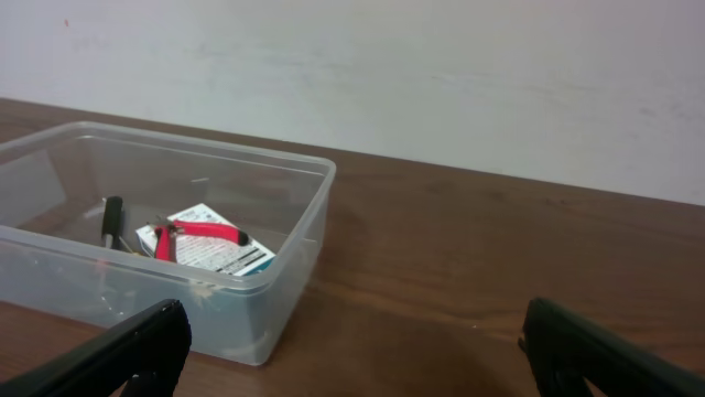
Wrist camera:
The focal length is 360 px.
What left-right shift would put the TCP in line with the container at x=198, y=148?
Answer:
left: 16.4 centimeters
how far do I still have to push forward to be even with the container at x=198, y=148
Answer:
approximately 29.7 centimeters
